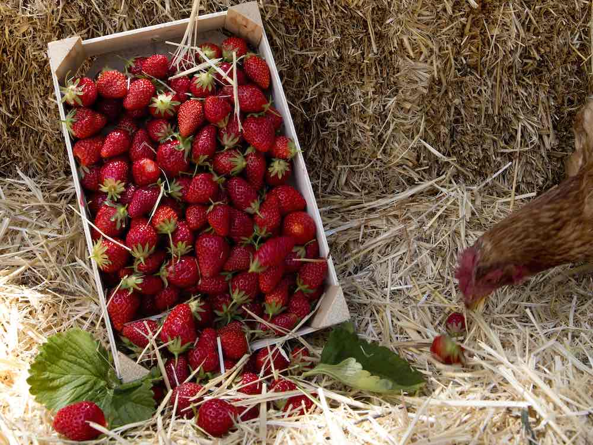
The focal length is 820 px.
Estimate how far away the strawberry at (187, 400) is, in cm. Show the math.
Edge pixels: (188, 382), (188, 418)
Physical size ≈ 3.6 cm
Size in the image = 418 - 382 = 36 px
Distance = focal length × physical size / size in the image = 820 × 3.6 / 36 = 82.0 cm
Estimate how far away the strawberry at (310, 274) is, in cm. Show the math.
Edge pixels: (311, 259), (311, 293)
Physical size ≈ 3.6 cm
Size in the image = 293 - 259 = 34 px
Distance = focal length × physical size / size in the image = 820 × 3.6 / 34 = 86.8 cm
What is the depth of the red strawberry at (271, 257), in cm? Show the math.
Edge pixels: (250, 263), (294, 244)
Physical size ≈ 4.9 cm
Size in the image = √((294 - 250)² + (263 - 244)²) = 48 px
Distance = focal length × physical size / size in the image = 820 × 4.9 / 48 = 83.7 cm
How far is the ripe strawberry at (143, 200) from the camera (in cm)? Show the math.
Edge pixels: (151, 185), (134, 218)
Physical size ≈ 3.8 cm
Size in the image = √((151 - 134)² + (218 - 185)²) = 37 px
Distance = focal length × physical size / size in the image = 820 × 3.8 / 37 = 84.2 cm
